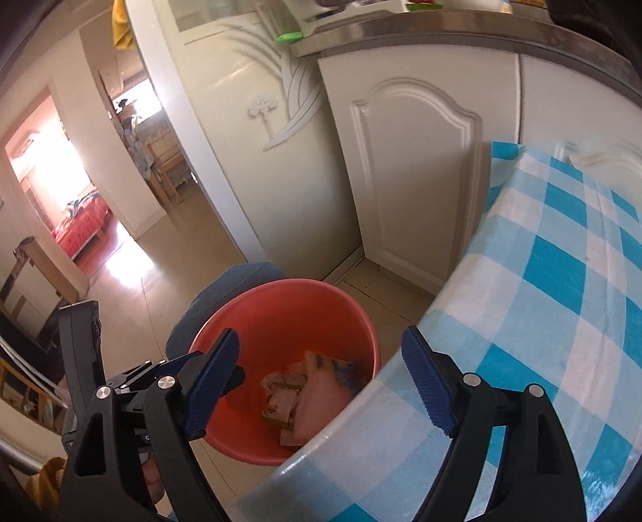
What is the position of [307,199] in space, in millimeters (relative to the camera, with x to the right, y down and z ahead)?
(-42, -187, 680)

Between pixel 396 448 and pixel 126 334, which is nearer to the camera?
pixel 396 448

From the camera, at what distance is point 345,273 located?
3.021 feet

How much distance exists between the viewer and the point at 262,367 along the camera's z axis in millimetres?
365

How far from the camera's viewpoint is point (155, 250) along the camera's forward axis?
1.63 meters

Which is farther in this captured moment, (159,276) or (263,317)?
(159,276)

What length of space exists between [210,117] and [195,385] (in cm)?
51.7

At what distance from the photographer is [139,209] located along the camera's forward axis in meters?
1.89

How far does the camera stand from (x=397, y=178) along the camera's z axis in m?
0.50

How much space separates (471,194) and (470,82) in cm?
20.7

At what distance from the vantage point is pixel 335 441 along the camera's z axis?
102 mm

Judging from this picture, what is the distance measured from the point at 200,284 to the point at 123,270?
3.731ft

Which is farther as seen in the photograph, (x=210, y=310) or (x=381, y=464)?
(x=210, y=310)

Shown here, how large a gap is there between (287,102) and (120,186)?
7.126 feet

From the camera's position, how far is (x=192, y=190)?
7.244 feet

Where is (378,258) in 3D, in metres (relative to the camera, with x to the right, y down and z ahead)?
(0.180, -0.024, 0.777)

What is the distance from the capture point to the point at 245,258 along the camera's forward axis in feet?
1.96

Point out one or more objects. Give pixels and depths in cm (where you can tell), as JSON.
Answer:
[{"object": "blue-and-white checked cloth", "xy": [562, 281]}, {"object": "bucket", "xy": [281, 291], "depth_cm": 30.2}]
